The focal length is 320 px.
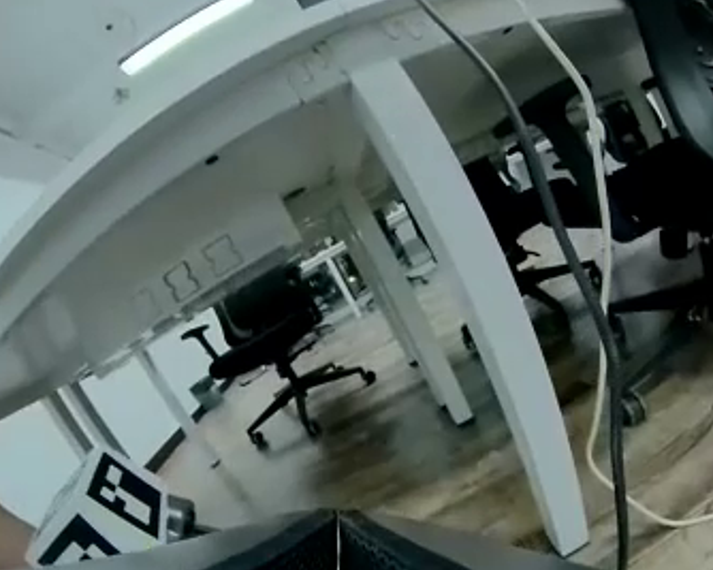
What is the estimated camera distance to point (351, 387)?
151.9 centimetres

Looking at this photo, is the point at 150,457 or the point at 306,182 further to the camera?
the point at 150,457

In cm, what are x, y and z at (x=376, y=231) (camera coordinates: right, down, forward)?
(4.9, -13.1, 79.9)

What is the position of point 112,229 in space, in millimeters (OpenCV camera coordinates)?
(-255, -68, 297)

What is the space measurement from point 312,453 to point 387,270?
0.73m

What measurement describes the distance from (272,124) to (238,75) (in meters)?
0.06

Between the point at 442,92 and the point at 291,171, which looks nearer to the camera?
the point at 442,92

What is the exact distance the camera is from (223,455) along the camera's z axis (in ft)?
4.73

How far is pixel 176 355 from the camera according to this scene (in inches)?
107.03

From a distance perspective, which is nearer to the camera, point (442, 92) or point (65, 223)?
point (65, 223)

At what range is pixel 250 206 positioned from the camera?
624 mm

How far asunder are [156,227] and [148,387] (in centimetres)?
237.4

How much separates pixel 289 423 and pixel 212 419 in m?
1.25

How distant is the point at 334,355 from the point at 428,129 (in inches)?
82.69

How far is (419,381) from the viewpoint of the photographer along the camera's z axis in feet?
3.96

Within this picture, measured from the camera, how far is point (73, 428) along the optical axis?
2.548 ft

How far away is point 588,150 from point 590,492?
0.59 m

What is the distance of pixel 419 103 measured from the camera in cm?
29.3

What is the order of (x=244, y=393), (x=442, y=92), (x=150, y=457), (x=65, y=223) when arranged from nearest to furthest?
(x=65, y=223) → (x=442, y=92) → (x=150, y=457) → (x=244, y=393)

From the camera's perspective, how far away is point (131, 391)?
196.8 cm

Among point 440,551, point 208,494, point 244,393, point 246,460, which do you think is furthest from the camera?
point 244,393

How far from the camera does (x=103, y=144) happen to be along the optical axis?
0.834 feet

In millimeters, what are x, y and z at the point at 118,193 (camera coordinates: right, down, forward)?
(-233, -100, 281)
